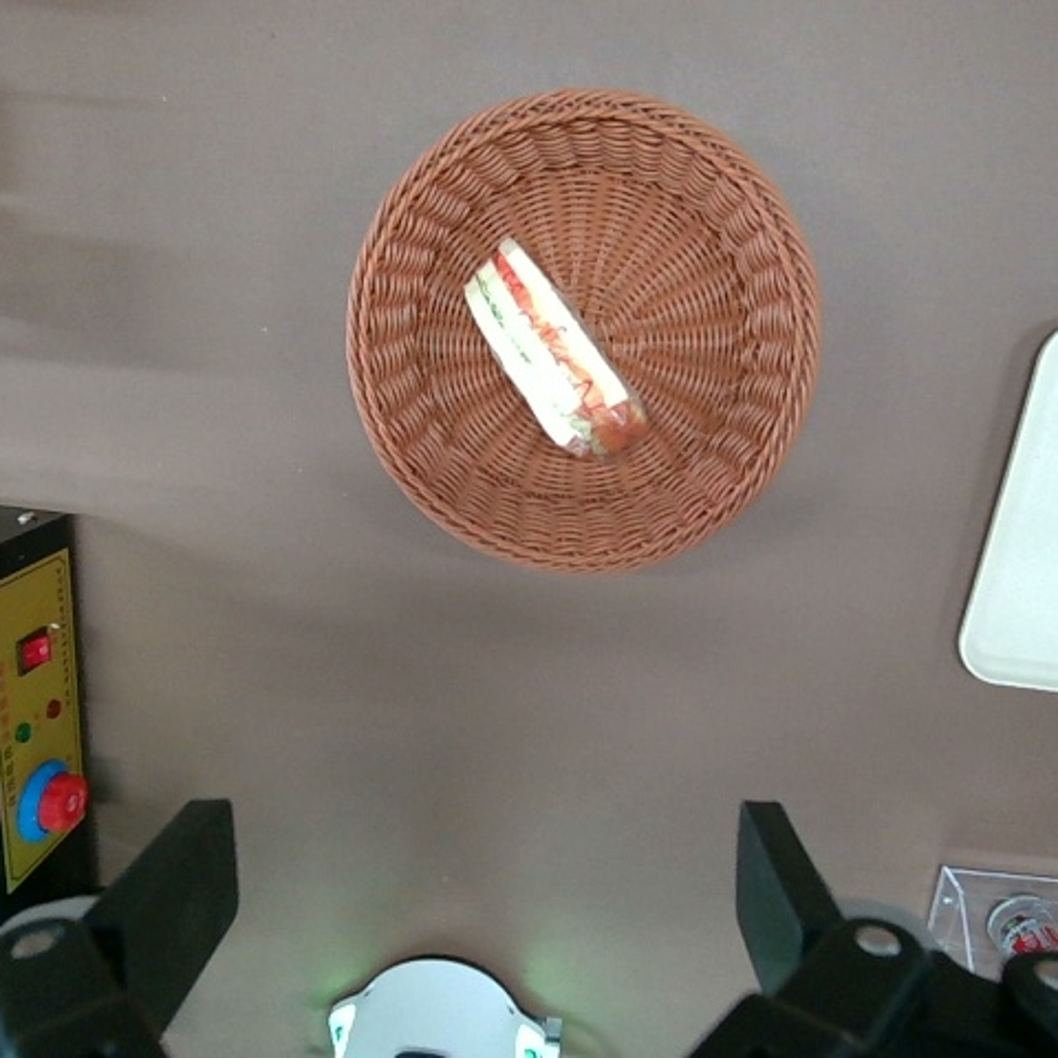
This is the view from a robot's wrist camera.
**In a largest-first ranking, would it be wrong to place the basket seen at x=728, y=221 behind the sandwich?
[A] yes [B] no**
[A] yes

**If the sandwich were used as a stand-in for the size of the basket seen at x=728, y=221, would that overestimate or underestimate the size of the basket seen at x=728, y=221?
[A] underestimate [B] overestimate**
[A] underestimate

